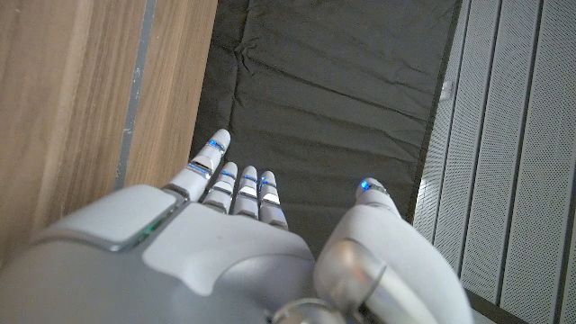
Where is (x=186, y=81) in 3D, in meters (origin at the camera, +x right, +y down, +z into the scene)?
(-0.183, -0.148, 0.374)

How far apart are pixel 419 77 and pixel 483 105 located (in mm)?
902

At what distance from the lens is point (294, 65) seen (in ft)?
2.114

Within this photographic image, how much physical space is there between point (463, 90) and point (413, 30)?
1.013m

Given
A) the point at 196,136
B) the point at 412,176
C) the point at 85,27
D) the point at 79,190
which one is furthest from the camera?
the point at 412,176

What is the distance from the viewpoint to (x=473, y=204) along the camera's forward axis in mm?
1238

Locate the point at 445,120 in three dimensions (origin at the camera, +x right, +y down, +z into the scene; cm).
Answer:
(121.3, -32.3, 149.4)

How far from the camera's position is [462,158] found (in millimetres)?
1347

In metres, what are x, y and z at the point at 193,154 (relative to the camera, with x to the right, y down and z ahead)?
(-0.253, -0.032, 0.558)

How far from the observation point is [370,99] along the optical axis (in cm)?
73.0

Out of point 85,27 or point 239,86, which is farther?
point 239,86

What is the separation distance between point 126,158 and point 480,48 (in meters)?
2.007

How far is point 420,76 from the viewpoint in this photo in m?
0.775

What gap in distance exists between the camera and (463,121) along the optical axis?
4.503 feet

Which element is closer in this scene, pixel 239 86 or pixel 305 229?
pixel 239 86

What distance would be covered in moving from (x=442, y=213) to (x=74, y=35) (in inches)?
72.12

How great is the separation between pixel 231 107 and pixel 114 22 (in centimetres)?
41.3

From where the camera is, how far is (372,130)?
741 mm

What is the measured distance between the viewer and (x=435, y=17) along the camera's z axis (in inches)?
30.37

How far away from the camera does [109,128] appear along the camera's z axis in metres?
0.194

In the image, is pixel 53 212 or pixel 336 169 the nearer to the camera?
pixel 53 212

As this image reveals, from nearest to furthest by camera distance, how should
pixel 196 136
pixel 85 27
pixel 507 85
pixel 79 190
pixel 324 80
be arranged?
pixel 85 27, pixel 79 190, pixel 196 136, pixel 324 80, pixel 507 85

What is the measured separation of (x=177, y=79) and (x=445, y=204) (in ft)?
5.677
